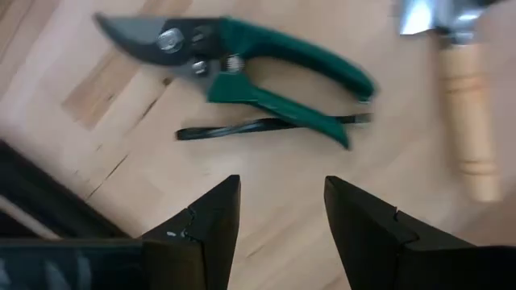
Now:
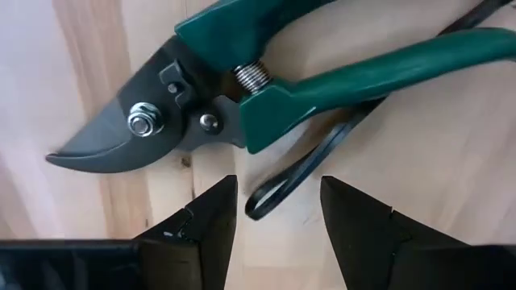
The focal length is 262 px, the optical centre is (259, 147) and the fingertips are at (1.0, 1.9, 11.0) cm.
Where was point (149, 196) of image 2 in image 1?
[127, 84]
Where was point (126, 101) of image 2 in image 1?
[168, 25]
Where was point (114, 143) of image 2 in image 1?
[141, 38]
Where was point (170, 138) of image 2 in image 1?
[172, 60]
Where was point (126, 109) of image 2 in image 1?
[165, 28]
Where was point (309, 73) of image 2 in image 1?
[262, 86]
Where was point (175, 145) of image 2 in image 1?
[172, 65]
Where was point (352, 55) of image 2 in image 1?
[286, 95]
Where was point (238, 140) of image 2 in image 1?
[204, 89]
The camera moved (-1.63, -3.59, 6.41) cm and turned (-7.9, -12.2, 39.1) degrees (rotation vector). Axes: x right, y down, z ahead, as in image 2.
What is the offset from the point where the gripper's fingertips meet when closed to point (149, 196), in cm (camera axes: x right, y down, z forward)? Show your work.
In image 1: (127, 84)
Lens distortion: small
Corrected for the turn = (127, 84) rotated by (7.9, 12.2, -39.1) degrees = (165, 129)
Disparity in y = 129 - 196 = -67 px
Pixels from centre = 129 - 147 = -18 px
Depth = (focal length × move down - pixels from centre × move ahead) / disparity = (262 × (-3.59) - (-18) × 6.41) / (-67) = (-940.58 - (-115.38)) / (-67) = -825.2 / (-67) = 12.3 cm
Right of the camera = (x - centre x) × depth / focal length = (149 - 259) × 12.3 / 262 = -5.2 cm
Down from the camera = (y - centre y) × depth / focal length = (196 - 147) × 12.3 / 262 = 2.3 cm
Offset = (right, down, depth) - fingertips = (-5.2, 2.3, 12.3) - (1.0, 1.9, 11.0) = (-6.2, 0.4, 1.3) cm
If I closed now, would that point be between the fingertips? no
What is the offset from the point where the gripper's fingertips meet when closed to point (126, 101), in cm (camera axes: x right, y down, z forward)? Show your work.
In image 1: (168, 25)
Lens distortion: small
Corrected for the turn = (168, 25) rotated by (7.9, 12.2, -39.1) degrees = (154, 60)
Disparity in y = 60 - 101 = -41 px
Pixels from centre = 60 - 147 = -87 px
Depth = (focal length × move down - pixels from centre × move ahead) / disparity = (262 × (-3.59) - (-87) × 6.41) / (-41) = (-940.58 - (-557.67)) / (-41) = -382.91 / (-41) = 9.3 cm
Right of the camera = (x - centre x) × depth / focal length = (126 - 259) × 9.3 / 262 = -4.7 cm
Down from the camera = (y - centre y) × depth / focal length = (101 - 147) × 9.3 / 262 = -1.6 cm
Offset = (right, down, depth) - fingertips = (-4.7, -1.6, 9.3) - (1.0, 1.9, 11.0) = (-5.7, -3.5, -1.7) cm
If I closed now, would that point be between the fingertips? no
